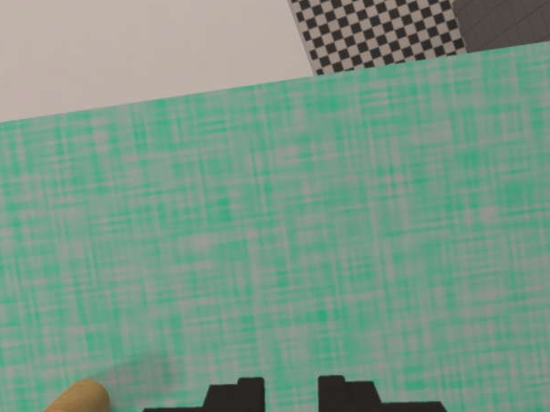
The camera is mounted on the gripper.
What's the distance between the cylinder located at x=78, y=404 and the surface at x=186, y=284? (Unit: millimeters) 74 mm
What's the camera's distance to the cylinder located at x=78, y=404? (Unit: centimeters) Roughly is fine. 25 cm
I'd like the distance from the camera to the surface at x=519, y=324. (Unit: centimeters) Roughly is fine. 27 cm
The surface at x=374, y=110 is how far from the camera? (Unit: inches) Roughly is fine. 10 in
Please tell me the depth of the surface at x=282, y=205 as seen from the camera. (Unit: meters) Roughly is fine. 0.27 m
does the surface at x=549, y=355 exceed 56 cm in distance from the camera nope
